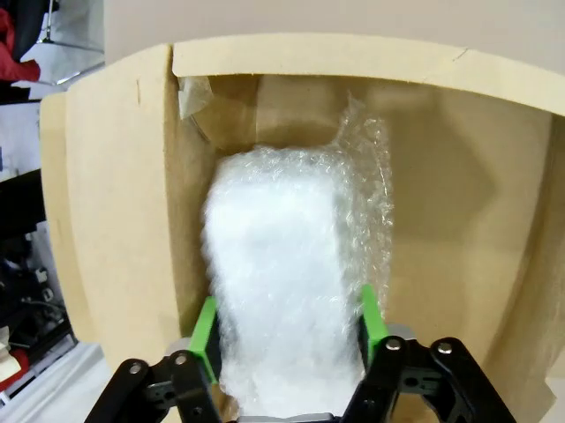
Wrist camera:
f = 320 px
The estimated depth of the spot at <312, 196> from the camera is 11.1 centimeters.
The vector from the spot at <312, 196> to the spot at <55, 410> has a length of 146.9 centimeters.
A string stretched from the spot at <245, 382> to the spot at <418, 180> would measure 14.2 centimeters.
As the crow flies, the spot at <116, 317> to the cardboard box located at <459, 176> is 22.2 centimeters.
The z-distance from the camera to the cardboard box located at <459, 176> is 16.4 centimeters.
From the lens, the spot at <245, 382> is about 13.6 centimeters away.
